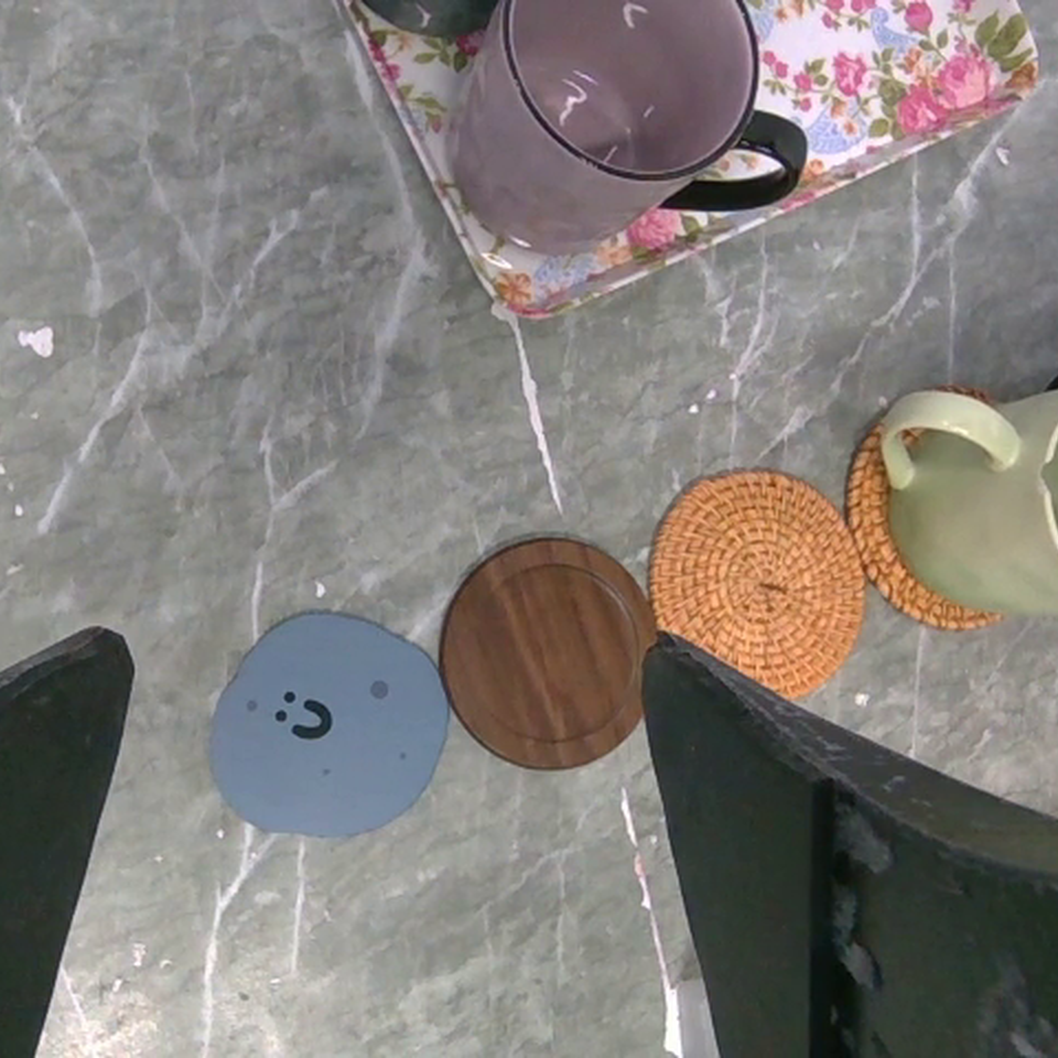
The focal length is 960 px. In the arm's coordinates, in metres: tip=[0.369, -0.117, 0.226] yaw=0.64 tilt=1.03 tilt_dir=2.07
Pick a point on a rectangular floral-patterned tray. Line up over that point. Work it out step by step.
Rectangular floral-patterned tray: at (884, 71)
Spot straight below the gripper: (269, 648)
Gap right in the image ≈ 0.267 m
Gap up in the image ≈ 0.263 m
Image right, in the arm's axes = (cos(yaw), sin(yaw)) = (cos(0.64), sin(0.64)) = (0.802, 0.597)
Image up, in the arm's axes = (-sin(yaw), cos(yaw)) = (-0.597, 0.802)
Move = gap right × image right + gap up × image up = 0.267 × (0.802, 0.597) + 0.263 × (-0.597, 0.802) = (0.057, 0.370) m
Goal = tip + move = (0.369, -0.117) + (0.057, 0.370) = (0.426, 0.253) m
Length of the move = √(0.057² + 0.370²) = 0.374 m
Lined up before the move (within 0.02 m)? 0.374 ≥ 0.02, so no
